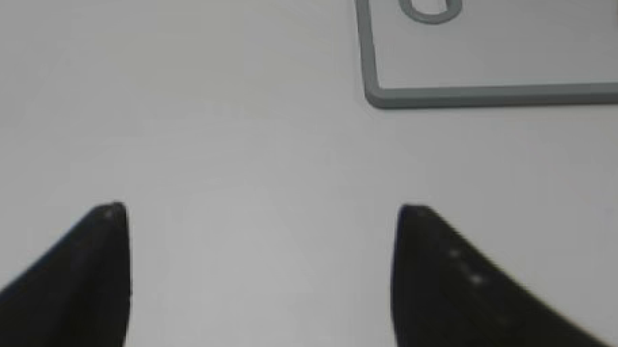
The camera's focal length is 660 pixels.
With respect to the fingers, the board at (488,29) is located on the right.
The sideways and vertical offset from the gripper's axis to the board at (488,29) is 147 mm to the right and 45 mm down.
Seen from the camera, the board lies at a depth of 418 mm.
